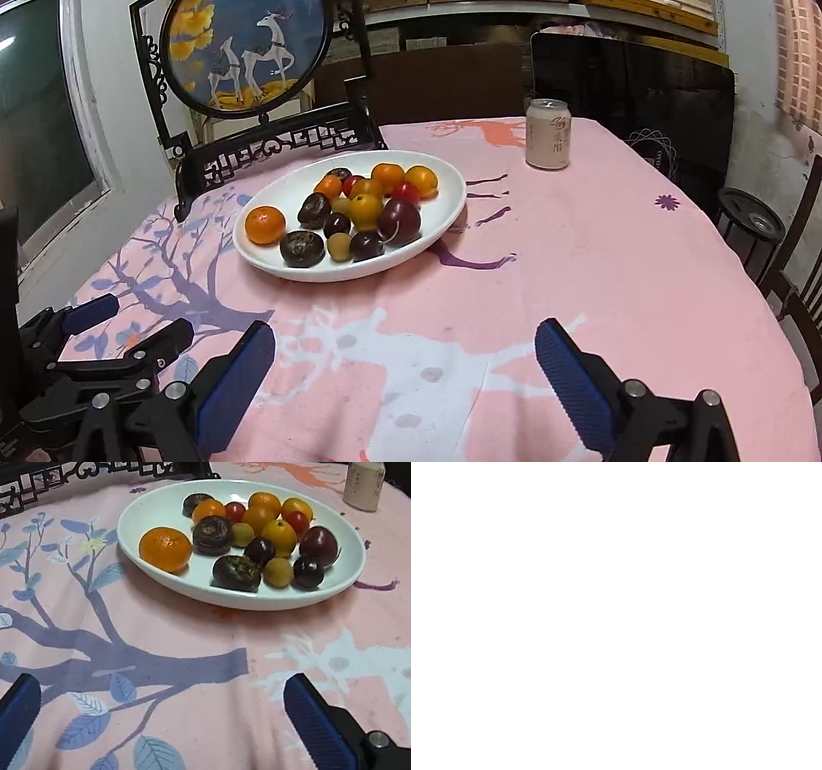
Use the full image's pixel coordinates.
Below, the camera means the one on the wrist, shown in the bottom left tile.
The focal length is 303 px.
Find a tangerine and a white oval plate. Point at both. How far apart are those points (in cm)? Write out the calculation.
Tangerine: pixel (165, 549), depth ≈ 25.2 cm
White oval plate: pixel (161, 509), depth ≈ 35.7 cm
Offset across the image ≈ 6.3 cm
Depth offset = 35.7 − 25.2 = 10.5 cm
Straight-line distance = √(offset across the image² + depth offset²) = √(6.3² + 10.5²) = 12.2 cm
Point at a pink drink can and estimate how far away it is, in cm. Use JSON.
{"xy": [364, 480], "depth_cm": 37.0}
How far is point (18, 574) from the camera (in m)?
0.301
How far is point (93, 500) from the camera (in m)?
0.439
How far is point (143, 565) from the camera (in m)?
0.232
